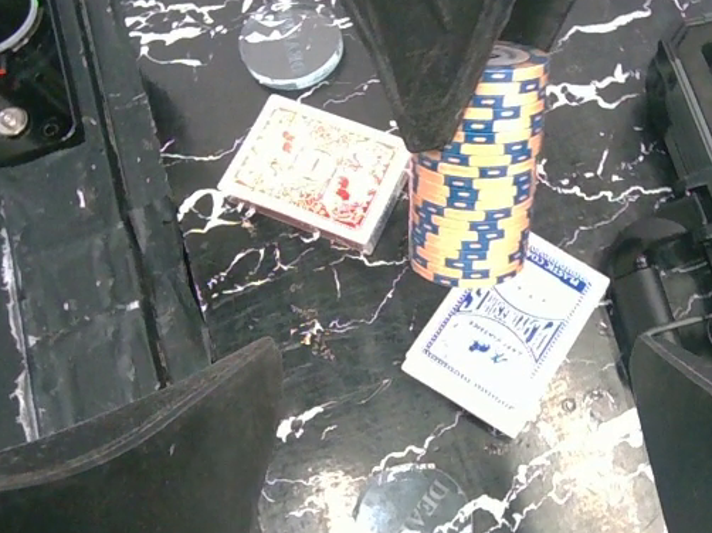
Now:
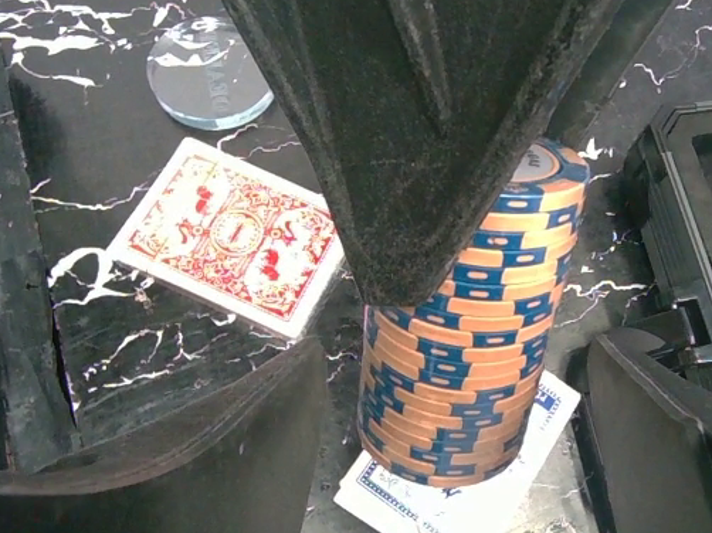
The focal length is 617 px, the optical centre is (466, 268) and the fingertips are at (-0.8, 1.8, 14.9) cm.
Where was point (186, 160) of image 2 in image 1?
[273, 112]
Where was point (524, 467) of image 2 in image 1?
[560, 343]
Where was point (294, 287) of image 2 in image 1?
[362, 204]
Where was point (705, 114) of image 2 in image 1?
out of view
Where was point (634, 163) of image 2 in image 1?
[652, 78]
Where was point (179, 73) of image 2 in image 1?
[264, 46]
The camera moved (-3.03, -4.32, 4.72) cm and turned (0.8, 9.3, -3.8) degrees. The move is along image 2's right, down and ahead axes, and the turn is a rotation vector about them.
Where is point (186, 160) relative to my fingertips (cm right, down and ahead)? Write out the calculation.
In image 1: (273, 112)
Lens distortion: small
With the camera's turn undone = (273, 112) rotated by (-0.8, -9.3, 3.8) degrees = (169, 94)
Parallax in y = 94 − 160 = -66 px
Pixels from centre = 94 − 268 = -174 px
Depth = (focal length × move down − pixels from centre × move ahead) ÷ parallax = (617 × (-4.32) − (-174) × 4.72) ÷ (-66) = (-2665.44 − (-821.28)) ÷ (-66) = -1844.16 ÷ (-66) = 27.9 cm
Right of the camera = (x − centre x) × depth ÷ focal length = (186 − 466) × 27.9 ÷ 617 = -12.7 cm
Down from the camera = (y − centre y) × depth ÷ focal length = (160 − 268) × 27.9 ÷ 617 = -4.9 cm
From the fingertips = (right, down, depth) − fingertips = (-12.7, -4.9, 27.9) − (-0.8, 1.8, 14.9) = (-11.9, -6.7, 13.0) cm
Would closing now pinch that exact spot? no
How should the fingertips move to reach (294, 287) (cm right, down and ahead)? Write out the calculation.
In image 1: (362, 204)
Lens distortion: small
With the camera's turn undone = (362, 204) rotated by (-0.8, -9.3, 3.8) degrees = (260, 200)
Parallax in y = 200 − 287 = -87 px
Pixels from centre = 200 − 268 = -68 px
Depth = (focal length × move down − pixels from centre × move ahead) ÷ parallax = (617 × (-4.32) − (-68) × 4.72) ÷ (-87) = (-2665.44 − (-320.96)) ÷ (-87) = -2344.48 ÷ (-87) = 26.9 cm
Right of the camera = (x − centre x) × depth ÷ focal length = (294 − 466) × 26.9 ÷ 617 = -7.5 cm
Down from the camera = (y − centre y) × depth ÷ focal length = (287 − 268) × 26.9 ÷ 617 = 0.8 cm
From the fingertips = (right, down, depth) − fingertips = (-7.5, 0.8, 26.9) − (-0.8, 1.8, 14.9) = (-6.7, -1.0, 12.0) cm
Would closing now pinch that exact spot? no
